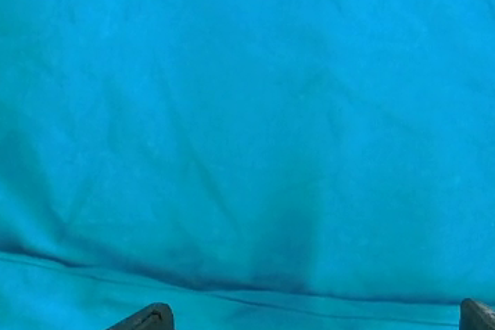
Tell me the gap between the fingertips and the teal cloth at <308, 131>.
about 9.8 centimetres
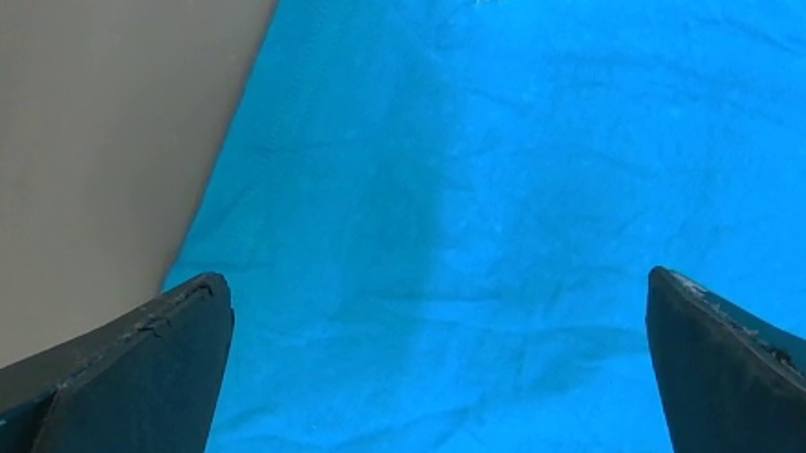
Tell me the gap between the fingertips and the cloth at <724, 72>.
about 14.1 centimetres
